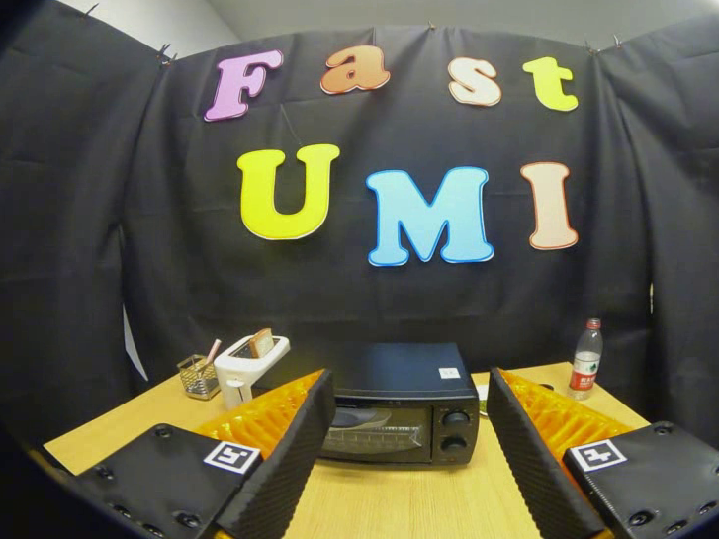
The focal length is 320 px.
Give me the depth of the red cap at (594, 324).
Answer:
The depth of the red cap at (594, 324) is 0.525m.
Give me the depth of the white pop-up toaster at (248, 366).
Answer:
The depth of the white pop-up toaster at (248, 366) is 0.534m.
Give me the depth of the surface at (589, 167).
Answer:
The depth of the surface at (589, 167) is 0.767m.
Give me the depth of the black toaster oven at (398, 417).
Answer:
The depth of the black toaster oven at (398, 417) is 0.391m.
Give me the depth of the surface at (640, 381).
Answer:
The depth of the surface at (640, 381) is 0.654m.
Give me the depth of the surface at (444, 111).
Answer:
The depth of the surface at (444, 111) is 0.812m.
